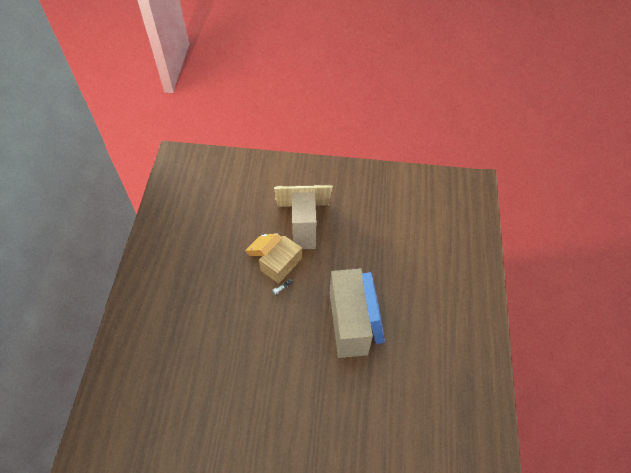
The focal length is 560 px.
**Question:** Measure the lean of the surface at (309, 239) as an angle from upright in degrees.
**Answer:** about 0 degrees

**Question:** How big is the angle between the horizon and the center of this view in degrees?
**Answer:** about 58 degrees

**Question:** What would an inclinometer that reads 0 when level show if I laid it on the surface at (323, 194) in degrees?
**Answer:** about 69 degrees

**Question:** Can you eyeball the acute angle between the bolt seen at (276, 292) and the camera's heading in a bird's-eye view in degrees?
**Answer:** about 50 degrees

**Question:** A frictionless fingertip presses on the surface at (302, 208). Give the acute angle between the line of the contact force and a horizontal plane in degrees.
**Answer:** about 90 degrees

